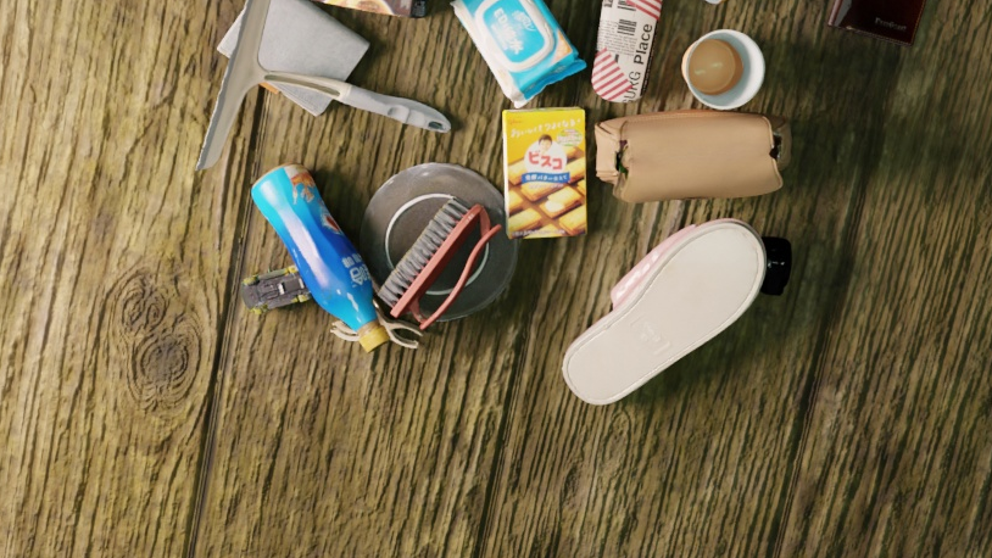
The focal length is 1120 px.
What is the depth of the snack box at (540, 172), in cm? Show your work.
Edge pixels: (544, 108), (547, 238)
True span ≈ 14.1 cm
Span in the image = √((547 - 544)² + (238 - 108)²) = 130 px
Distance = focal length · true span / span in the image = 1120 · 14.1 / 130 = 121.5 cm
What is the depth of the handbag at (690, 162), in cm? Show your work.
Edge pixels: (595, 160), (787, 150)
True span ≈ 19.8 cm
Span in the image = √((787 - 595)² + (160 - 150)²) = 192 px
Distance = focal length · true span / span in the image = 1120 · 19.8 / 192 = 115.5 cm
